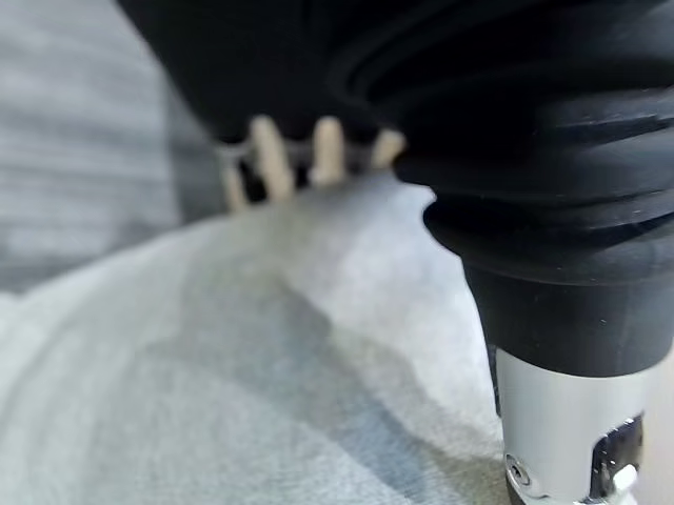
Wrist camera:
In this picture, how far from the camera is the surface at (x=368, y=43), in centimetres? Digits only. 5.9
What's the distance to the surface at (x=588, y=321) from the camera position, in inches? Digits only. 2.5
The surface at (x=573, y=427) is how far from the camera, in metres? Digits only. 0.076
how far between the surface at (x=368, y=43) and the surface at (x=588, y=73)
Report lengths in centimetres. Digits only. 3.5
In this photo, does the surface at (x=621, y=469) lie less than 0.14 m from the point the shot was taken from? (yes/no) Yes.
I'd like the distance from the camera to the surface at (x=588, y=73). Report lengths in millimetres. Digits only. 46
